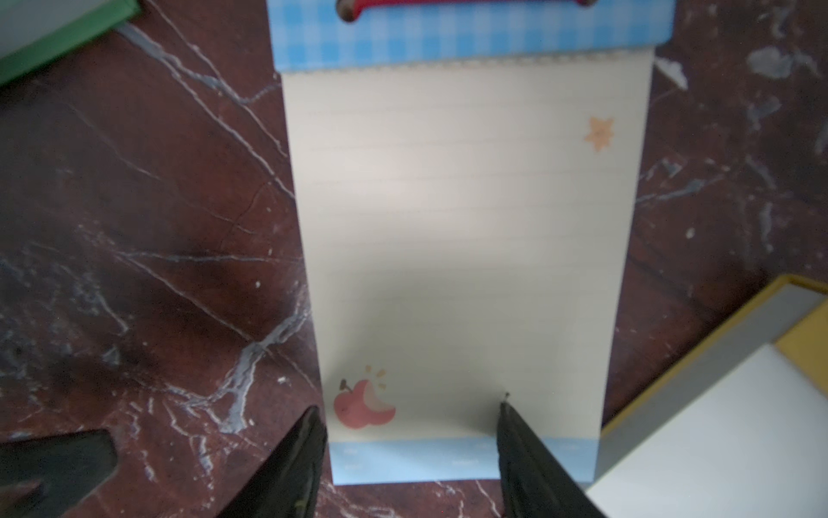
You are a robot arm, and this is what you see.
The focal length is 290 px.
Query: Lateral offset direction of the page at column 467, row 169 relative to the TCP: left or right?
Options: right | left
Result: right
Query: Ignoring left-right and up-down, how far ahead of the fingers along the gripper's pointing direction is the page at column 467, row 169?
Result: 0.7 inches
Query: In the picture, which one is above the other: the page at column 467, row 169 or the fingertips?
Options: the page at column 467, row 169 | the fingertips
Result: the page at column 467, row 169
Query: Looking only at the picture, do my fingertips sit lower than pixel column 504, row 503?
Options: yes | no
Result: no
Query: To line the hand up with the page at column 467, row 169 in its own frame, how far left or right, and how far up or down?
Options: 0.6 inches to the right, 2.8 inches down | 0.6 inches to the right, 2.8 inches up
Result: 0.6 inches to the right, 2.8 inches up
